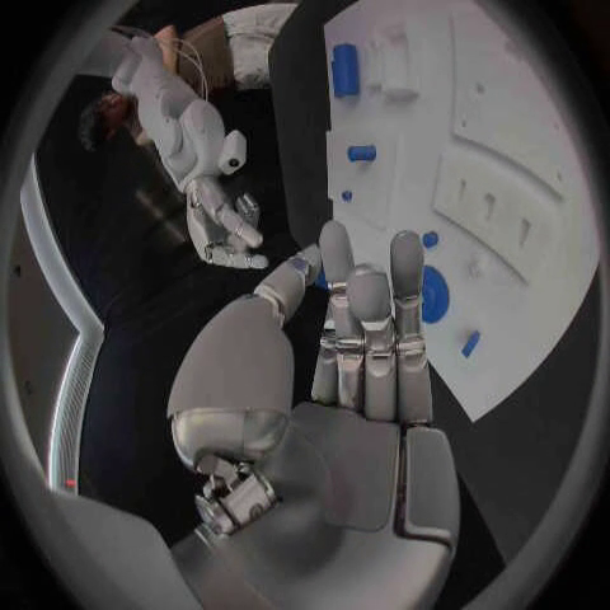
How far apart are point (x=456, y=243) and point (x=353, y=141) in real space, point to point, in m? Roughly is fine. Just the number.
0.17
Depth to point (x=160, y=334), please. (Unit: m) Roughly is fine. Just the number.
0.78
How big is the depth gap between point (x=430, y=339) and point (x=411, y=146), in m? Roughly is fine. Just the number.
0.06
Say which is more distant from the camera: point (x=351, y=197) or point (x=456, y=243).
point (x=351, y=197)
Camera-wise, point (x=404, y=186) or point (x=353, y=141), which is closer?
point (x=404, y=186)
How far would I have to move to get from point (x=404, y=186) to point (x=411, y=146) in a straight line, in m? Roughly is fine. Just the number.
0.04
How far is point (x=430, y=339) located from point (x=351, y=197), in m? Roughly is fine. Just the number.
0.21
